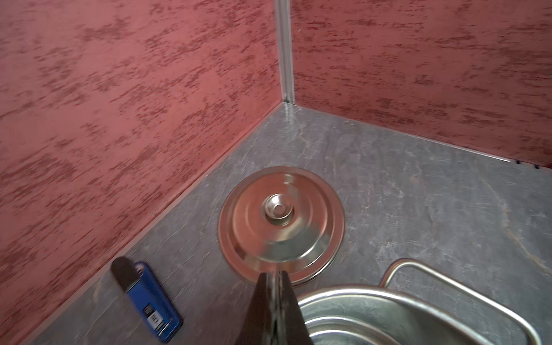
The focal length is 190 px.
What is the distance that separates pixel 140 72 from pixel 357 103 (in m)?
0.59

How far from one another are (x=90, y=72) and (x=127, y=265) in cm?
29.8

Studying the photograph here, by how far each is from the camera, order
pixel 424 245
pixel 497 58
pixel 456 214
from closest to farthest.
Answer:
1. pixel 424 245
2. pixel 456 214
3. pixel 497 58

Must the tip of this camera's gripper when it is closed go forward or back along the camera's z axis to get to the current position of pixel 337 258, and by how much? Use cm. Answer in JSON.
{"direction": "forward", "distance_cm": 25.3}

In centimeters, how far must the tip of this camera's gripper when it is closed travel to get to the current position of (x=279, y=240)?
28.1

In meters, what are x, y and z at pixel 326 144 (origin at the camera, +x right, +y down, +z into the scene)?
(0.147, -0.069, 0.543)

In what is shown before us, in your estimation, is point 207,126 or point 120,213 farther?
point 207,126

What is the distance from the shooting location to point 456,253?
33.1 centimetres

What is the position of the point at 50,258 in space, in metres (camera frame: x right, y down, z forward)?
(-0.390, 0.144, 0.338)

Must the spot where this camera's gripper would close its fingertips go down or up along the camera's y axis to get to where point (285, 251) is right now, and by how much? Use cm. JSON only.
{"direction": "down", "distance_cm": 8.7}

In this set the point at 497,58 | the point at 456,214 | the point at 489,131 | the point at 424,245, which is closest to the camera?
the point at 424,245

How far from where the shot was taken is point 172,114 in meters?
0.43

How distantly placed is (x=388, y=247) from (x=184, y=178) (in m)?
0.48

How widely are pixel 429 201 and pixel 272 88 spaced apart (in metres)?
0.55

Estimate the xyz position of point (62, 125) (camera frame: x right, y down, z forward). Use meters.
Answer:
(-0.322, -0.065, 0.294)

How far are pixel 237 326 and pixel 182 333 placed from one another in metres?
0.09

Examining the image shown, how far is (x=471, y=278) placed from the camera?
0.30 m

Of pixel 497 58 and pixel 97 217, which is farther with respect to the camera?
pixel 497 58

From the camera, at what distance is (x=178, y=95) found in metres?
0.43

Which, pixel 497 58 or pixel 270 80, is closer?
pixel 497 58

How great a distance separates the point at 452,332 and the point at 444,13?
0.55 metres

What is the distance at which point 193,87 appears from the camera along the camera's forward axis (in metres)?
0.45

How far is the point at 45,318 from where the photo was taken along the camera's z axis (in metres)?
0.35

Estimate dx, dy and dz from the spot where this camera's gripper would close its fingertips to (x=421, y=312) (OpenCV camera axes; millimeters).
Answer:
(121, 58, 63)

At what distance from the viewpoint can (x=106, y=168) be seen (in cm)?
36.1

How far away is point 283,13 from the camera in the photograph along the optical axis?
57.7 cm

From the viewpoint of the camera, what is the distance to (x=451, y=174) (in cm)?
43.0
